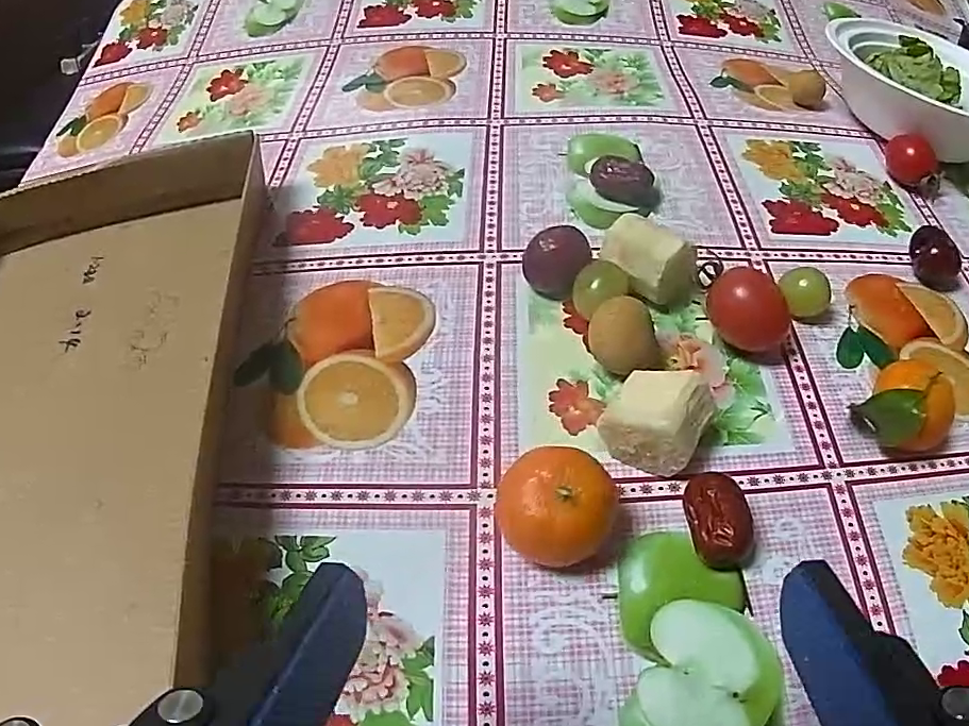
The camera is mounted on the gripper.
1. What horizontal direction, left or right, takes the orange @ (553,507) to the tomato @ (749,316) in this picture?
right
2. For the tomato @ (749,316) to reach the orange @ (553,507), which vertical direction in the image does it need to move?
down
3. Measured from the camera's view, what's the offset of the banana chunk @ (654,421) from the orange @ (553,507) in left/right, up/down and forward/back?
3.1 cm to the right, 2.3 cm up, 2.2 cm forward
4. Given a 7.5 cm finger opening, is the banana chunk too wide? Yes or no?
no
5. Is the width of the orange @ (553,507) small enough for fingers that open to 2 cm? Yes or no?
no
